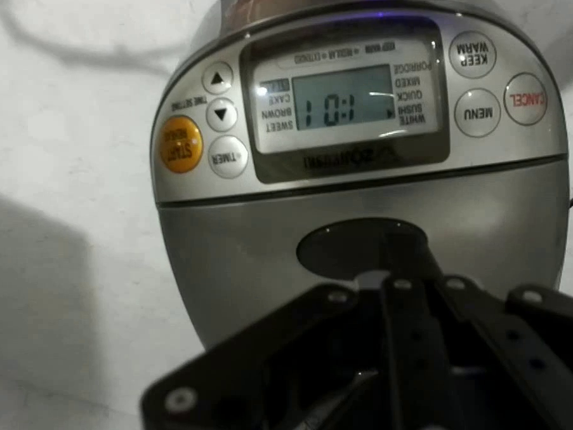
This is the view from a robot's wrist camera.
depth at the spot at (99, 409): 73 centimeters
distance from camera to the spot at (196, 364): 10 centimeters
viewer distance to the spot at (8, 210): 48 centimeters
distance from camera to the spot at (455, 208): 21 centimeters
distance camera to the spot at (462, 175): 21 centimeters
